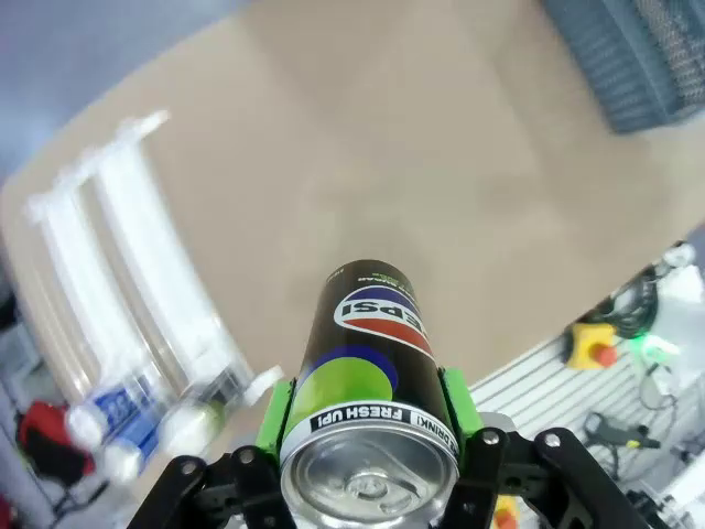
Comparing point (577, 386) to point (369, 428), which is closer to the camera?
point (369, 428)

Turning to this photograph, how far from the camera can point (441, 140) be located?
0.468m

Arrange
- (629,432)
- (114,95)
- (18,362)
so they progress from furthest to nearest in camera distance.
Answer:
(18,362) → (629,432) → (114,95)

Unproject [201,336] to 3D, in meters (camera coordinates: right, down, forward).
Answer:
(-0.190, 0.082, 0.469)

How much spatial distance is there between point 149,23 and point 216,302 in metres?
1.307

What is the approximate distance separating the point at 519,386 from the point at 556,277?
9.80 inches

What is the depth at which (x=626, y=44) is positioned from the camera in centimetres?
34.3

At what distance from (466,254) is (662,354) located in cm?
48.8

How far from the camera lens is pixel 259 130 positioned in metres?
0.459

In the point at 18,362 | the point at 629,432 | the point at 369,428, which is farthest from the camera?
the point at 18,362

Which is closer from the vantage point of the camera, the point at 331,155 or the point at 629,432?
the point at 331,155

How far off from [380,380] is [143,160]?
1.551 feet

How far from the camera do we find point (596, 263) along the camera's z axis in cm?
49.0

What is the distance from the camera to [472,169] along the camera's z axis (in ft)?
1.552

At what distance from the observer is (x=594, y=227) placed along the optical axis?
1.592 feet

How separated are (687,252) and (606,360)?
0.307 metres

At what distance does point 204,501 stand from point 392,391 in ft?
0.196

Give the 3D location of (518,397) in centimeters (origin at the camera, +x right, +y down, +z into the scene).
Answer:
(29.2, 22.4, 64.6)

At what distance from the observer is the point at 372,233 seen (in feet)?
1.558

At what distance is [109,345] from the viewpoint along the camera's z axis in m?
0.468

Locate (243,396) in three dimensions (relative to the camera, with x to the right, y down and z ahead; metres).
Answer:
(-0.135, 0.154, 0.465)

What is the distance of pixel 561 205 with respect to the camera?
48.1 cm

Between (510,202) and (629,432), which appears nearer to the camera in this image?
(510,202)
